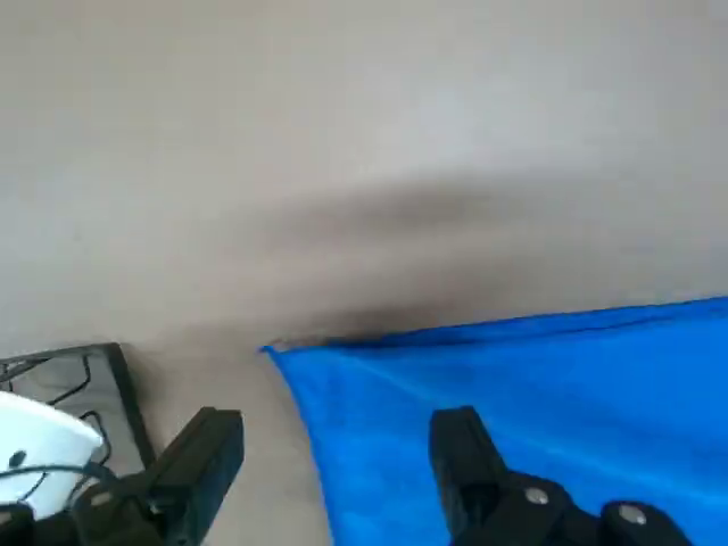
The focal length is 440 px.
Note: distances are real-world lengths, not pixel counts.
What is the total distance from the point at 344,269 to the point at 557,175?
0.15 metres

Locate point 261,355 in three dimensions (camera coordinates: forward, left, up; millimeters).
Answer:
(327, 79, -58)

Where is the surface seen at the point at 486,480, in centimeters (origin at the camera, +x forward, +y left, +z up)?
(9.8, -2.7, -4.5)

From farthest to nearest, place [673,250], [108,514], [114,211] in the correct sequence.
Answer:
[114,211]
[673,250]
[108,514]

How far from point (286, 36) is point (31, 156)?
209 millimetres

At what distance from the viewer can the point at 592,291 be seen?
27.9 cm

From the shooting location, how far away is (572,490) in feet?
1.02

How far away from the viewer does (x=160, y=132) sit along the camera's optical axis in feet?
0.98

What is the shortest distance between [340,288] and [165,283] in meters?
0.13

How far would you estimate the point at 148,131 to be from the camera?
30.0 centimetres

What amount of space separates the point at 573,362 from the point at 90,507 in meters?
0.28

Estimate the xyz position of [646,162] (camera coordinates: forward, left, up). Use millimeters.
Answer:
(257, -165, 68)

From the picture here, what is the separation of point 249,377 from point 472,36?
275 millimetres

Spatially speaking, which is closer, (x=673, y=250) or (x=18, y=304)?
(x=673, y=250)

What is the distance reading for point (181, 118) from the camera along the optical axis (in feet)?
0.96

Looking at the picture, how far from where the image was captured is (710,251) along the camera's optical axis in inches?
10.36

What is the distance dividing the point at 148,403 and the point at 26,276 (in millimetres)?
137

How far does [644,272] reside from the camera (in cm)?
27.1

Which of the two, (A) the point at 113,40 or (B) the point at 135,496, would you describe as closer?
(B) the point at 135,496

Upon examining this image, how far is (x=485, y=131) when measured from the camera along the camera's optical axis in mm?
267

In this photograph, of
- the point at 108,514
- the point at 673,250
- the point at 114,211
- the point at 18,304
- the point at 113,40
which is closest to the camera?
the point at 108,514

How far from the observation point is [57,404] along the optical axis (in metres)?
0.36
